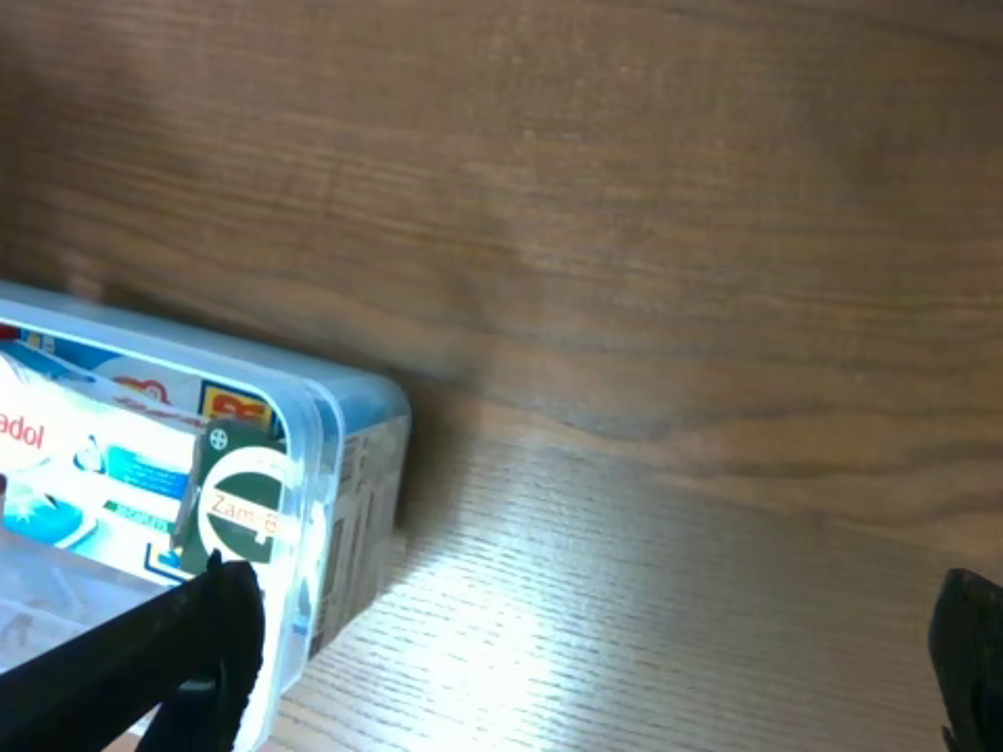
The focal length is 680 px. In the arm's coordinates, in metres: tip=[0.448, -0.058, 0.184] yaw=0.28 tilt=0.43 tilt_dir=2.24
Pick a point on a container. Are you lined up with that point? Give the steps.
Container: at (24, 594)
Going straight down, the gripper lands at: (677, 439)
Error right in the image ≈ -0.307 m
Error up in the image ≈ -0.080 m
Image right, in the arm's axes = (cos(yaw), sin(yaw)) = (cos(0.28), sin(0.28)) = (0.961, 0.276)
Image up, in the arm's axes = (-sin(yaw), cos(yaw)) = (-0.276, 0.961)
Move = error right · image right + error up · image up = -0.307 · (0.961, 0.276) + (-0.080) · (-0.276, 0.961) = (-0.273, -0.162) m
Target = tip + move = (0.448, -0.058) + (-0.273, -0.162) = (0.175, -0.220) m
Length of the move = √((-0.273)² + (-0.162)²) = 0.317 m
Lined up (within 0.02 m)? 0.317 ≥ 0.02, so no
